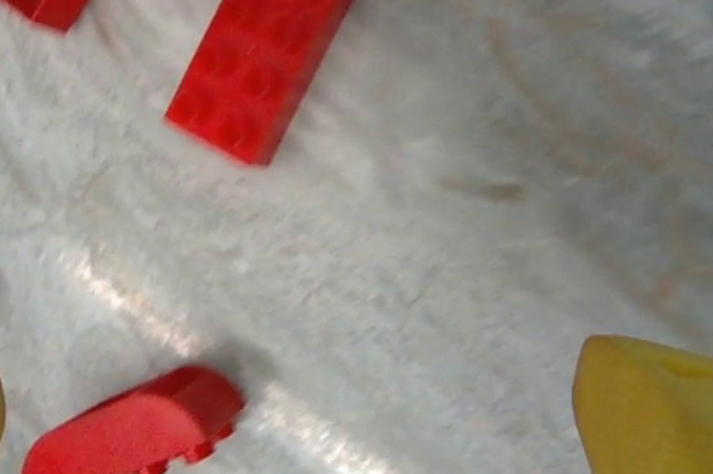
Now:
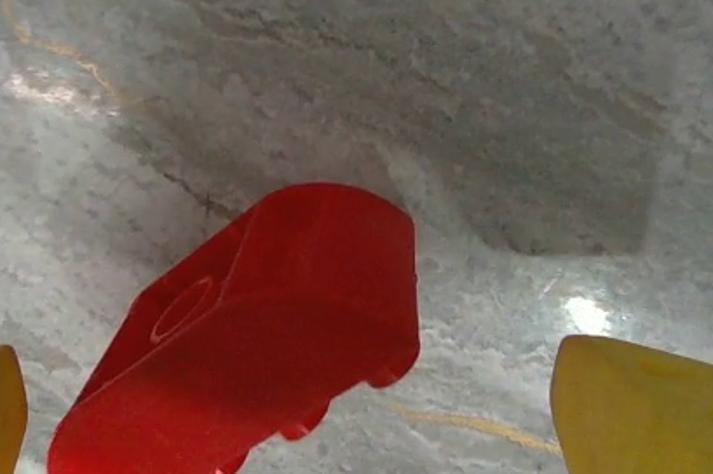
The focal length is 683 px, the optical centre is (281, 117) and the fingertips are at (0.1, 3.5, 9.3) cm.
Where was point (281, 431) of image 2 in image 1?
out of view
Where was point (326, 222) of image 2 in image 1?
[196, 384]
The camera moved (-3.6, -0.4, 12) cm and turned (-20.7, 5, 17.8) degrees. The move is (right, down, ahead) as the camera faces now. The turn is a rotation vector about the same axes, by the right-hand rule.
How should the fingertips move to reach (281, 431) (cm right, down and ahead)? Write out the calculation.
In image 1: out of view, so can't triangulate
Depth ≈ 9.3 cm
Right of the camera = (x - centre x) * depth / focal length = (281 - 281) * 9.3 / 683 = 0.0 cm
Down from the camera = (y - centre y) * depth / focal length = (431 - 117) * 9.3 / 683 = 4.3 cm
Offset = (right, down, depth) - fingertips = (0.0, 4.3, 9.3) - (0.1, 3.5, 9.3) = (-0.1, 0.8, 0.0) cm
If I closed now, would that point be between the fingertips? yes
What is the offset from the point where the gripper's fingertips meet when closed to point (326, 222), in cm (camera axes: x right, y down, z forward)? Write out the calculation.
In image 1: (196, 384)
Lens distortion: small
Without the rotation = (196, 384) rotated by (20.7, -5, -17.8) degrees = (188, 151)
Shift in x = 188 - 326 = -138 px
Pixels from centre = 188 - 281 = -93 px
Depth = (focal length * move right - pixels from centre * move ahead) / shift = (683 * (-3.6) - (-93) * 12) / (-138) = (-2458.8 - (-1116)) / (-138) = -1342.8 / (-138) = 9.7 cm
Right of the camera = (x - centre x) * depth / focal length = (326 - 281) * 9.7 / 683 = 0.6 cm
Down from the camera = (y - centre y) * depth / focal length = (222 - 117) * 9.7 / 683 = 1.5 cm
Offset = (right, down, depth) - fingertips = (0.6, 1.5, 9.7) - (0.1, 3.5, 9.3) = (0.5, -2.0, 0.4) cm
If I closed now, would that point be between the fingertips? maybe
